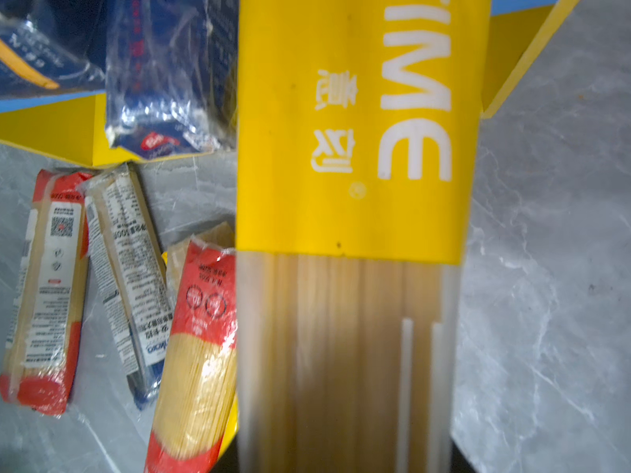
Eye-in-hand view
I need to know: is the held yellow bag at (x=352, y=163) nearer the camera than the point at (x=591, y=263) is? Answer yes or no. Yes
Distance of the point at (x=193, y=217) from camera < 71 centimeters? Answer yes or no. Yes
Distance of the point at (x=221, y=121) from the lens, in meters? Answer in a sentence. From the viewpoint of this photo, the point at (x=221, y=121) is 0.142 meters away.
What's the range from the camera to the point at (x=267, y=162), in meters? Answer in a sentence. Relative to the camera, the point at (x=267, y=162) sits at a depth of 0.062 meters.
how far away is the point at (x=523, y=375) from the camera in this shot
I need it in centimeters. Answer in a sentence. The point at (x=523, y=375) has a depth from the camera of 23.7 centimeters.
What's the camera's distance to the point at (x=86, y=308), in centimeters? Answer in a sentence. The z-distance from the camera to the point at (x=86, y=308) is 38.4 centimeters.
